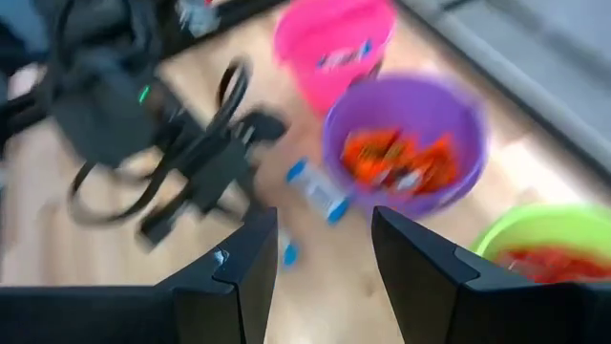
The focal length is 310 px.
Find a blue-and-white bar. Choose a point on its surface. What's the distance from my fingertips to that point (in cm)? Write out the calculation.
Where the fingertips would meet: pixel (333, 224), depth: about 10.9 cm
Blue-and-white bar: pixel (317, 192), depth: about 39.2 cm
Forward = object depth - fingertip depth = 39.2 - 10.9 = 28.3 cm
Right of the fingertips: about 0.7 cm
Down from the fingertips: about 0.8 cm
Straight-line distance = sqrt(forward^2 + right^2 + down^2) = sqrt(28.3^2 + 0.7^2 + 0.8^2) = 28.3 cm
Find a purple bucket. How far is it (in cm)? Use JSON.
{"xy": [406, 143], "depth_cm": 36.9}
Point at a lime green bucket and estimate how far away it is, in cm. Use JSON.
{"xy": [544, 243], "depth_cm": 26.2}
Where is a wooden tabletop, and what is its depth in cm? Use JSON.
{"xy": [87, 258], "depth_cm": 41.6}
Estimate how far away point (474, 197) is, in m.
0.361
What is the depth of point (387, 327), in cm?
31.6
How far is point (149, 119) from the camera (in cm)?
22.1
